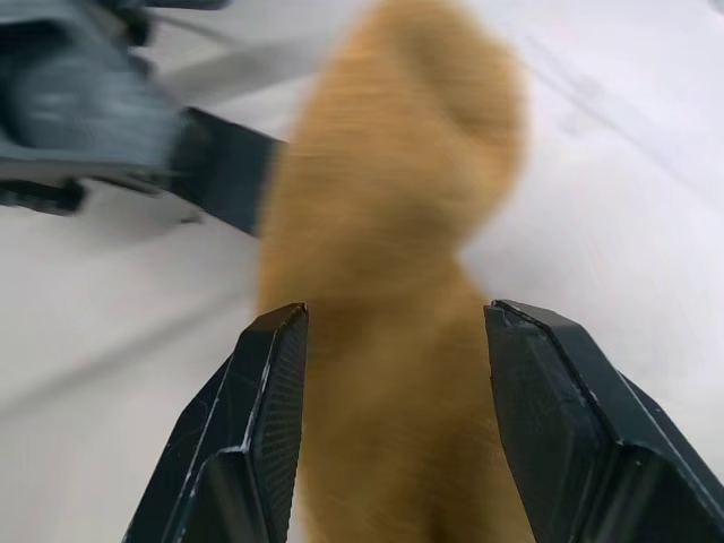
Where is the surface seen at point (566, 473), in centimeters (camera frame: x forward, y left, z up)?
(6.3, -3.0, -2.9)

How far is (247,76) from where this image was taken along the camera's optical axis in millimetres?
215

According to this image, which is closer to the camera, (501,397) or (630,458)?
(630,458)

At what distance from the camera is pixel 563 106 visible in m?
0.238

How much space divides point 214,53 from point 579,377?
0.739 feet

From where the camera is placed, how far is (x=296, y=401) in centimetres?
8.3

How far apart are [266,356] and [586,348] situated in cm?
5.1

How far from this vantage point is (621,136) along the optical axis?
23.3 cm

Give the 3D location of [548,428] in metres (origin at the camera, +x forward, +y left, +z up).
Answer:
(0.066, -0.029, -0.024)

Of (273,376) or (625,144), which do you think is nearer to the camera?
(273,376)

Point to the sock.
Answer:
(385, 226)

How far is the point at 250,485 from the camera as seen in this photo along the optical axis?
6.1 centimetres

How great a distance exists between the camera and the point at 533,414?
7.1 cm

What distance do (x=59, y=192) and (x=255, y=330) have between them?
7.5cm

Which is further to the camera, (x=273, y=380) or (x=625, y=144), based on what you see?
(x=625, y=144)

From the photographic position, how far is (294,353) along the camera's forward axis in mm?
84

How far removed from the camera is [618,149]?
226 mm
